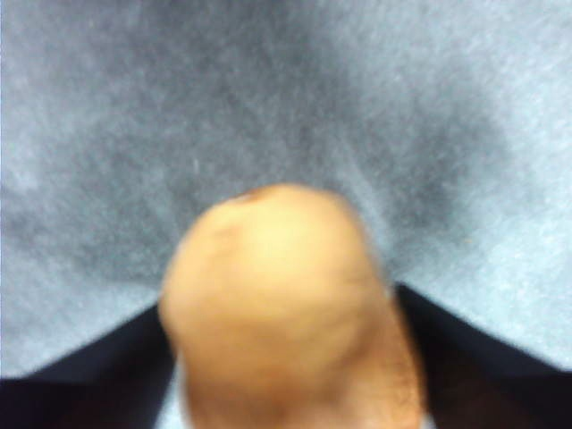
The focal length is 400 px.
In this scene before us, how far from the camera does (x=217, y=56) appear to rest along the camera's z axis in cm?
12.6

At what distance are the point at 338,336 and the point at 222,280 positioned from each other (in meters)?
0.028

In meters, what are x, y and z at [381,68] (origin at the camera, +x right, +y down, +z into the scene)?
(0.028, -0.046, 0.127)

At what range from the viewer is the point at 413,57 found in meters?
0.127

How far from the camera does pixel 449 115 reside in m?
0.131

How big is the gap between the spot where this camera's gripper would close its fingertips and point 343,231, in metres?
0.040

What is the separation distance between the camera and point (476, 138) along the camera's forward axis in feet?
0.437

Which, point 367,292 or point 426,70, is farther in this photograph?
point 426,70

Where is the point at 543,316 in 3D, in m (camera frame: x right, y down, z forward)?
(0.092, 0.037, 0.149)

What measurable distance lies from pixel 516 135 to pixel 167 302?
0.119 m

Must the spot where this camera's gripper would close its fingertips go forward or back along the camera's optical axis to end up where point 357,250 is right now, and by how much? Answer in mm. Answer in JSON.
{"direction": "back", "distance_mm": 31}

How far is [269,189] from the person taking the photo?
111mm

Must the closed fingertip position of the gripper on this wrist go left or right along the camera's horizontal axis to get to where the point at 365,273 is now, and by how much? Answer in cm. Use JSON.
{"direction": "right", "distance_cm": 1.8}

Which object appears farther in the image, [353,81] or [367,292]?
[353,81]

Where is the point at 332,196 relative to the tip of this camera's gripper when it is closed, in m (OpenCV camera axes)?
(0.014, -0.033, 0.004)

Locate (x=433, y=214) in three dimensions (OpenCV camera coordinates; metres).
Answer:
(0.048, 0.000, 0.139)

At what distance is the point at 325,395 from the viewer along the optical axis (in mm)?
78

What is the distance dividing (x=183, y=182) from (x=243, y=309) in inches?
2.45

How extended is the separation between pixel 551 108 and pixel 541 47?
0.064 feet

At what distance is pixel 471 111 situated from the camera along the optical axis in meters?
0.131

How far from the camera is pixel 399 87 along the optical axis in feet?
0.423

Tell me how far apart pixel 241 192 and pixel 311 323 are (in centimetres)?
6.1

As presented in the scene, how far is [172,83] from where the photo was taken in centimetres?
12.7

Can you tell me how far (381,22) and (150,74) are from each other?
7.3 centimetres
